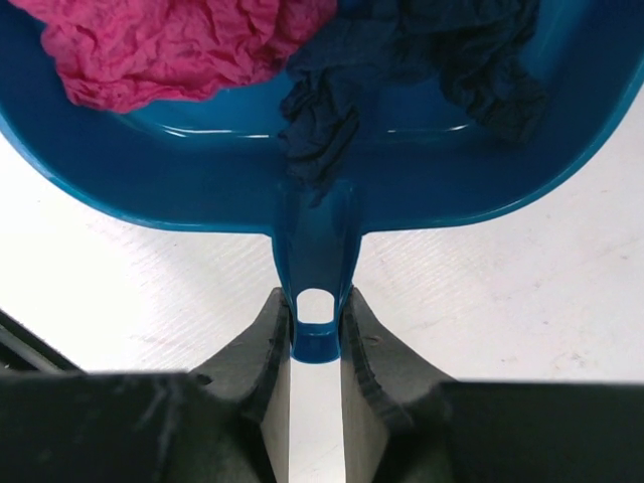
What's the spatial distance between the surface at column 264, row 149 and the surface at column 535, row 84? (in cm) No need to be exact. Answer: around 7 centimeters
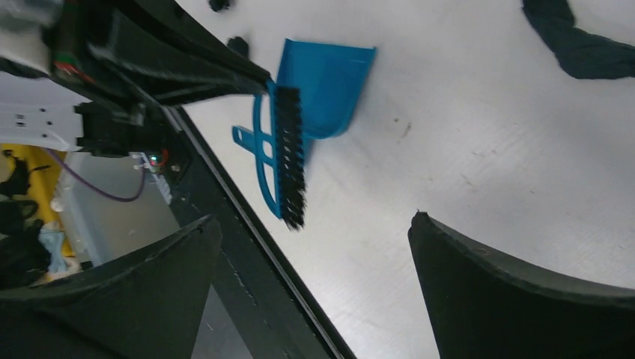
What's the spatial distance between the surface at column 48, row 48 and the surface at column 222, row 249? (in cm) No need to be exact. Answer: around 40 centimeters
